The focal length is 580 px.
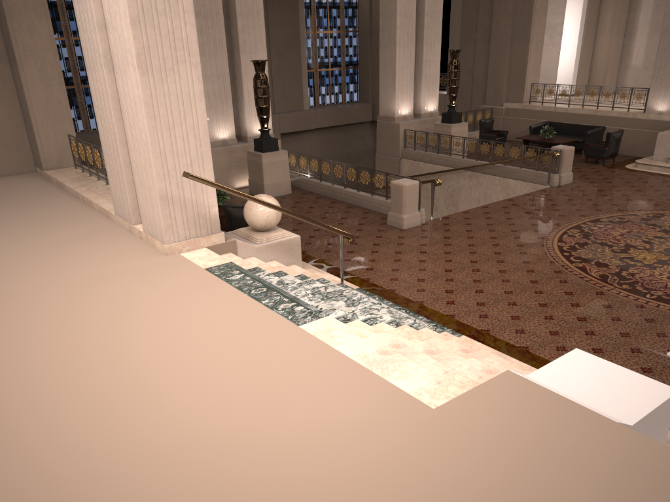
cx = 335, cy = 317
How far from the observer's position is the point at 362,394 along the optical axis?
12.9 ft

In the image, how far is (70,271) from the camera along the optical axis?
6.22m

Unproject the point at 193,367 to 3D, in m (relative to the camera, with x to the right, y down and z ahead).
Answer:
(-1.06, 0.38, 4.31)

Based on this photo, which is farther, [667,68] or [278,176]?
[667,68]

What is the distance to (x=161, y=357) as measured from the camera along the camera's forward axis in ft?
14.6

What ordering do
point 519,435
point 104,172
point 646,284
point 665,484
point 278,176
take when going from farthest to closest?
point 278,176 > point 104,172 > point 646,284 > point 519,435 > point 665,484

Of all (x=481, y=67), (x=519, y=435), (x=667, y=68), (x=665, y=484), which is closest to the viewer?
(x=665, y=484)

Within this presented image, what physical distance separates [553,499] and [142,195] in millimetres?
5545

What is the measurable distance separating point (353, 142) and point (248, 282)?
65.6 ft

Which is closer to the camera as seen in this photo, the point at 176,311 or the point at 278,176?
the point at 176,311

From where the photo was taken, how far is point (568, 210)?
11.2 meters

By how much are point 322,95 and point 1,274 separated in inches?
756

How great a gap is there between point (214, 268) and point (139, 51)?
226cm

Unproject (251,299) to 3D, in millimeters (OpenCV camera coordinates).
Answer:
(-783, -164, 5410)

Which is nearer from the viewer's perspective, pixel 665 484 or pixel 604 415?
pixel 665 484

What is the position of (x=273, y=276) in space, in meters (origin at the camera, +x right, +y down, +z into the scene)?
(-0.67, -0.44, 6.29)

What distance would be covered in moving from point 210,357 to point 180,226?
2.65 metres

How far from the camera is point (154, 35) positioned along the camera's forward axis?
5742mm

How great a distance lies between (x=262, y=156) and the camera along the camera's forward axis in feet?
40.6

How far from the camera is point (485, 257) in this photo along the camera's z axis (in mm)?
8990

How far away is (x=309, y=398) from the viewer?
12.8ft

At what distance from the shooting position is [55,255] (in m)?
6.73

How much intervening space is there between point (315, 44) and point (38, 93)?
14317 mm
